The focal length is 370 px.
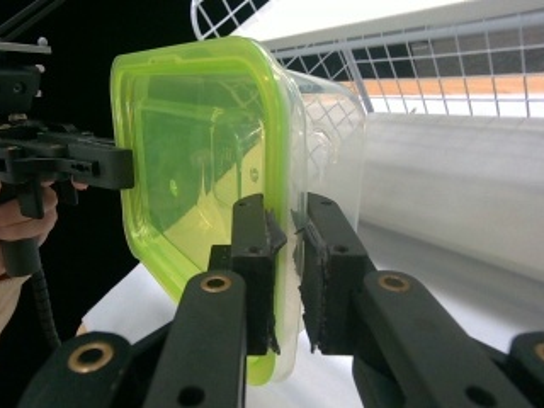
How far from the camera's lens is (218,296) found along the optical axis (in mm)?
65

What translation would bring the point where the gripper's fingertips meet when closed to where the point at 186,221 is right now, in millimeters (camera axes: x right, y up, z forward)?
(-53, -4, 102)

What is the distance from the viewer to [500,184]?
1.046 feet

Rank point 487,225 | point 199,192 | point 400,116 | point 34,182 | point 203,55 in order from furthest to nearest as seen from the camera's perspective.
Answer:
point 400,116 → point 487,225 → point 34,182 → point 199,192 → point 203,55

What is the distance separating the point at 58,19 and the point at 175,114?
1013mm

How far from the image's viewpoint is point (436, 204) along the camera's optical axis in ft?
1.114

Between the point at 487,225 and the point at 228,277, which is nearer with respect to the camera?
the point at 228,277

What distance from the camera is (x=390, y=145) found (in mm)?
426

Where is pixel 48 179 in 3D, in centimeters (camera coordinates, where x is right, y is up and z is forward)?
(-15.4, 1.7, 24.5)

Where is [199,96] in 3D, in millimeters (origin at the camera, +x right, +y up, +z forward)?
(-36, 53, 180)

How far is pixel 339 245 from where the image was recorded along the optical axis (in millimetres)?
78

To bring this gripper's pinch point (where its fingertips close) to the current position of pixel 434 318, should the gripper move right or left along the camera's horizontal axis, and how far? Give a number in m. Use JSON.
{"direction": "right", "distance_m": 0.023}

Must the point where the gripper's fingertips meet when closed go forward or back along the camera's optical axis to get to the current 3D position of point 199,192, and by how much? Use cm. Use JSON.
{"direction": "forward", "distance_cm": 8.6}

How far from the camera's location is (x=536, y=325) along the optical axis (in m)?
0.251

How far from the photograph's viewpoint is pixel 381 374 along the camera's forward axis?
6.6cm

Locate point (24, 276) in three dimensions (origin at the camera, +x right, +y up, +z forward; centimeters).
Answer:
(-21.0, -6.2, 30.1)

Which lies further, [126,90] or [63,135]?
[63,135]

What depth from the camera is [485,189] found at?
32.3cm

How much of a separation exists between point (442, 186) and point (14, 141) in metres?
0.348

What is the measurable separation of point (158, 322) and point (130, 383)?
0.407 metres

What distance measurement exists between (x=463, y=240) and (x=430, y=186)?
6.9 centimetres

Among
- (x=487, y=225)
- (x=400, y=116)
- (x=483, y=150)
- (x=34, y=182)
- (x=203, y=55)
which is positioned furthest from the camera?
(x=400, y=116)

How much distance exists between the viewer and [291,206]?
0.099 metres

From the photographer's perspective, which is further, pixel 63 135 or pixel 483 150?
pixel 483 150

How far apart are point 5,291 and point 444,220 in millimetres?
392

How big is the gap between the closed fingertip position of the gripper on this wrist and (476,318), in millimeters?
227

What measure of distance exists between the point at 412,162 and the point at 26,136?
0.348 metres
